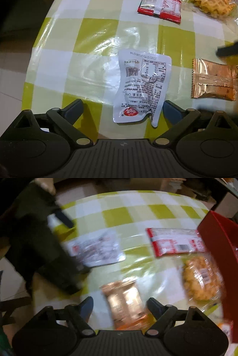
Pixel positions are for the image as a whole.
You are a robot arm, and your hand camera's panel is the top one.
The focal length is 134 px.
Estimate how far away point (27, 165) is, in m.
0.034
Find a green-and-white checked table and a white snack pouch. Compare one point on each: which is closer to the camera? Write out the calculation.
Green-and-white checked table: pixel (91, 32), depth ~ 17.4 cm
White snack pouch: pixel (140, 85), depth ~ 15.0 cm
Comparison: 15.0 < 17.4
Closer to the camera: white snack pouch
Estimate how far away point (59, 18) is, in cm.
18.5
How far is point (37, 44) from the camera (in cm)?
17.6
